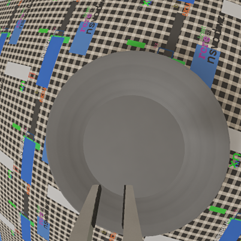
**what depth is the surface at x=212, y=160 at
I need it in inches.**
6.4

**Estimate how far from the lens the plate located at x=138, y=140 is. I need it in inches.**
7.8

**camera to the surface at x=103, y=87 distance pls
I need it in inches.**
8.0

**Any idea how far the plate located at x=138, y=140 is from the surface at x=175, y=160 (inches)?**
1.9

**Using depth, how far is the surface at x=212, y=160 from the surface at x=103, y=87 (inches)?**
5.7

**Depth estimate for the surface at x=181, y=110, please. I need it in inches.**
7.0

**what depth is the surface at x=122, y=57 at
I need it in inches.**
7.2

